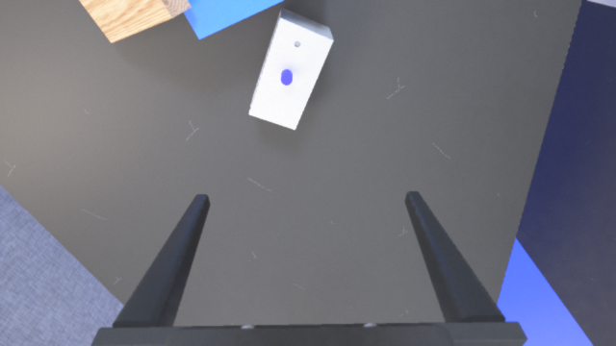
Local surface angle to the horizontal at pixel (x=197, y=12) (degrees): 0
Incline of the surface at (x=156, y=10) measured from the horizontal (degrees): 34
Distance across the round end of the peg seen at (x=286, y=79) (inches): 0.3
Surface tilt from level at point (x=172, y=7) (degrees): 56
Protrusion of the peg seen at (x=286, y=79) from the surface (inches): 0.4
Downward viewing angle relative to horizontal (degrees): 53
